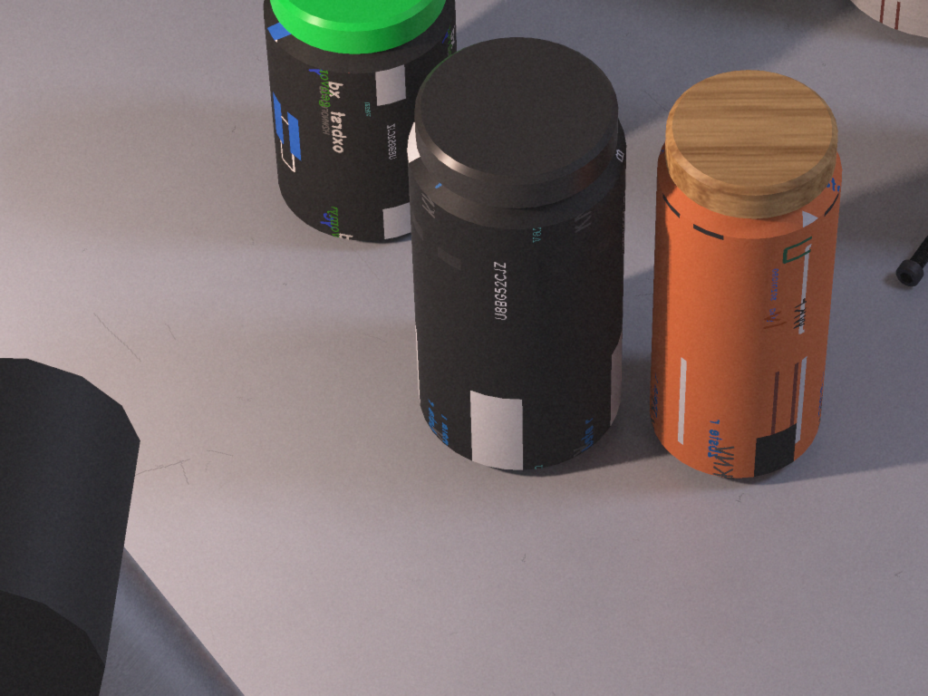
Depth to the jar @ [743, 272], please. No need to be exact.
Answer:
4 ft.
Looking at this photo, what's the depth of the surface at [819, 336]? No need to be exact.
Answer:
4 ft.
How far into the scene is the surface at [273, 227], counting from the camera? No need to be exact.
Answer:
4 ft.
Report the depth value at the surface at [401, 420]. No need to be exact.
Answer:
4 ft.
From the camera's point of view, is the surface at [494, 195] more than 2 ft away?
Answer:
Yes.
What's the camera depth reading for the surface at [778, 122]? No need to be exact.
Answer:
4 ft.
